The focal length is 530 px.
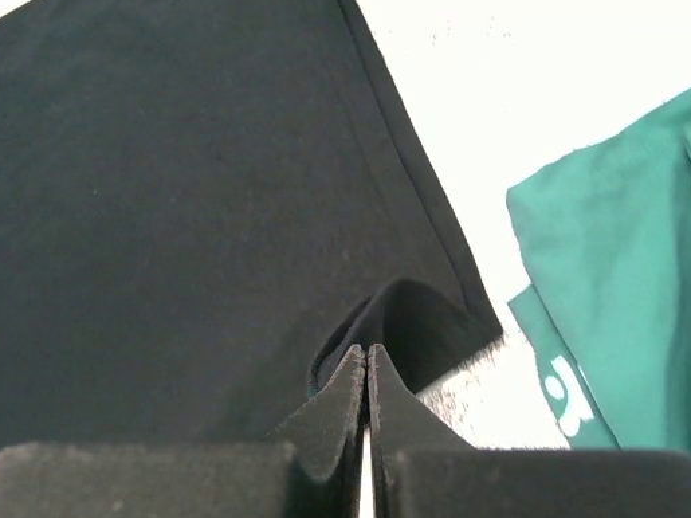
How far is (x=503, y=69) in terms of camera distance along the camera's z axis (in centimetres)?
26.3

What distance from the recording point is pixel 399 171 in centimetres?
27.1

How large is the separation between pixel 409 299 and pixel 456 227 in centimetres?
4.2

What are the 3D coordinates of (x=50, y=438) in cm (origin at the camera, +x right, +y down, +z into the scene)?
(-17.8, 10.8, 31.8)

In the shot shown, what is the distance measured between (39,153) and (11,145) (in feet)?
0.097

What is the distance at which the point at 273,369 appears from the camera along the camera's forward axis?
0.899ft

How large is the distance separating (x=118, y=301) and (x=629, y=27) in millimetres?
309

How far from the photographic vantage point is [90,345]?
0.321 meters

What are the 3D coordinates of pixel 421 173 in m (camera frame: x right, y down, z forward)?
(0.039, -0.043, 0.267)

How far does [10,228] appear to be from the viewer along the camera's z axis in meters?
0.367

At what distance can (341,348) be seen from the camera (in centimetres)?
25.2

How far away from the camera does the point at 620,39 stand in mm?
245

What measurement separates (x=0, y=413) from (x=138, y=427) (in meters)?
0.109

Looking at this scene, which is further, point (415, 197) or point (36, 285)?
point (36, 285)

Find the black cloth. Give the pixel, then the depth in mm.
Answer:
(145,164), 334 mm

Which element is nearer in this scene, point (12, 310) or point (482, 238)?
point (482, 238)

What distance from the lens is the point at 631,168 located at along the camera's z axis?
0.698 feet

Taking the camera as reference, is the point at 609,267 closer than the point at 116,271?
Yes
